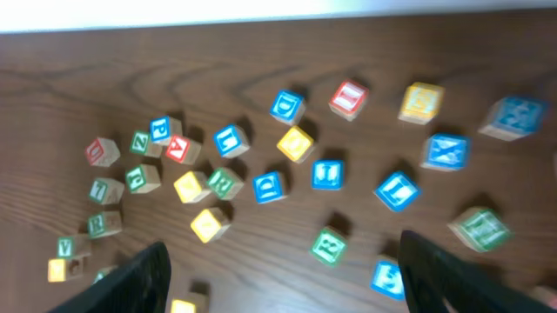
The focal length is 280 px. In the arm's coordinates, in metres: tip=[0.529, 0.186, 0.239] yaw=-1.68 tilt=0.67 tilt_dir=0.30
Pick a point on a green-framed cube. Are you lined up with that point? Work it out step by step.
Green-framed cube: at (329, 244)
Spot straight below the gripper: (341, 222)
Gap right in the image ~ -0.011 m
Gap up in the image ~ -0.022 m
Image right, in the arm's axes = (cos(yaw), sin(yaw)) = (cos(-1.68), sin(-1.68)) = (-0.109, -0.994)
Image up, in the arm's axes = (-sin(yaw), cos(yaw)) = (0.994, -0.109)
Move = gap right * image right + gap up * image up = -0.011 * (-0.109, -0.994) + (-0.022) * (0.994, -0.109) = (-0.021, 0.013) m
Target = tip + move = (0.529, 0.186) + (-0.021, 0.013) = (0.508, 0.199) m
Length of the move = sqrt((-0.021)**2 + 0.013**2) = 0.025 m
Lined up (within 0.02 m)? 0.025 >= 0.02, so no
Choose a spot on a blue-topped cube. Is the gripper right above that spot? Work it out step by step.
Blue-topped cube: at (397, 191)
Spot straight below the gripper: (341, 222)
Gap right in the image ~ 0.059 m
Gap up in the image ~ 0.033 m
Image right, in the arm's axes = (cos(yaw), sin(yaw)) = (cos(-1.68), sin(-1.68)) = (-0.109, -0.994)
Image up, in the arm's axes = (-sin(yaw), cos(yaw)) = (0.994, -0.109)
Move = gap right * image right + gap up * image up = 0.059 * (-0.109, -0.994) + 0.033 * (0.994, -0.109) = (0.026, -0.062) m
Target = tip + move = (0.529, 0.186) + (0.026, -0.062) = (0.555, 0.124) m
Length of the move = sqrt(0.026**2 + (-0.062)**2) = 0.067 m
Lined up (within 0.02 m)? 0.067 >= 0.02, so no
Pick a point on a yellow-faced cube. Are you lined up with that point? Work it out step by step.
Yellow-faced cube: at (294, 144)
Spot straight below the gripper: (341, 222)
Gap right in the image ~ -0.047 m
Gap up in the image ~ 0.086 m
Image right, in the arm's axes = (cos(yaw), sin(yaw)) = (cos(-1.68), sin(-1.68)) = (-0.109, -0.994)
Image up, in the arm's axes = (-sin(yaw), cos(yaw)) = (0.994, -0.109)
Move = gap right * image right + gap up * image up = -0.047 * (-0.109, -0.994) + 0.086 * (0.994, -0.109) = (0.091, 0.037) m
Target = tip + move = (0.529, 0.186) + (0.091, 0.037) = (0.620, 0.223) m
Length of the move = sqrt(0.091**2 + 0.037**2) = 0.098 m
Lined up (within 0.02 m)? 0.098 >= 0.02, so no
